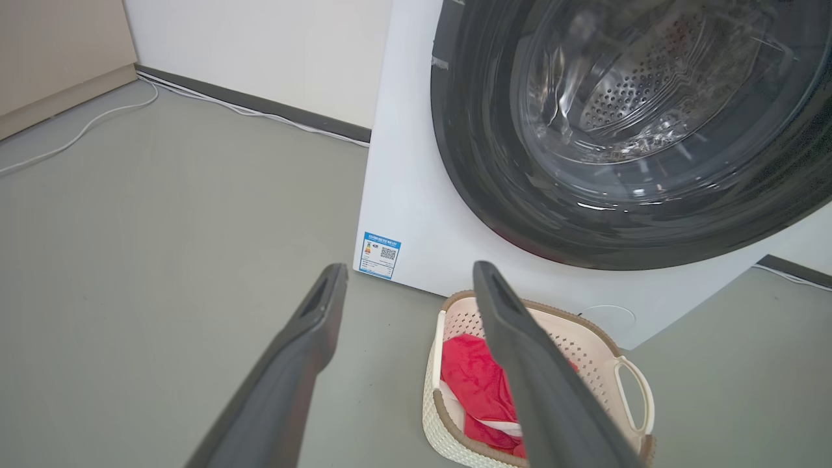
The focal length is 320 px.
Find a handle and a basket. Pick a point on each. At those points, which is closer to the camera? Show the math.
Handle: at (645, 429), depth ≈ 39.2 cm
Basket: at (582, 340), depth ≈ 52.3 cm
Depths: 39.2 < 52.3
Closer: handle
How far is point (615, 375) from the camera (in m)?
0.469
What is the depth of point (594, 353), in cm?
50.7
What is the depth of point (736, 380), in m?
0.668
